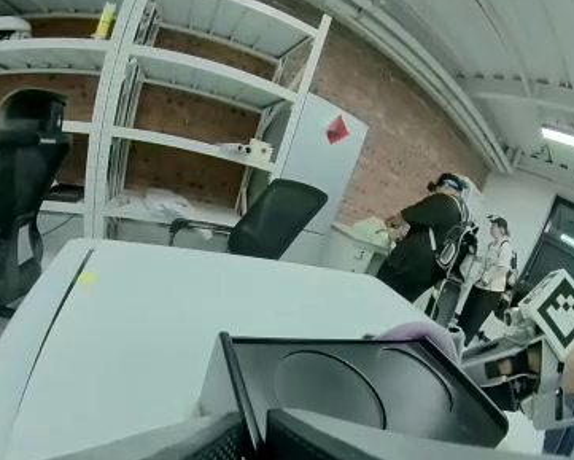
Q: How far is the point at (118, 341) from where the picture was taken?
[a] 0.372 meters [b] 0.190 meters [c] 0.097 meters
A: b
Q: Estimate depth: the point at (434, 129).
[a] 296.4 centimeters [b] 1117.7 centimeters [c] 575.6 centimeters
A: a
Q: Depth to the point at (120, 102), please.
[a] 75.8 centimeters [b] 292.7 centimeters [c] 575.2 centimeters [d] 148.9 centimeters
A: d
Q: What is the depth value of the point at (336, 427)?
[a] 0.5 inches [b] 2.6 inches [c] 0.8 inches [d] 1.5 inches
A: b
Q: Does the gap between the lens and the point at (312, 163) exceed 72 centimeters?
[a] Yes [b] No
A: a
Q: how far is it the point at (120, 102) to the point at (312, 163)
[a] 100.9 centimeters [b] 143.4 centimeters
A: b
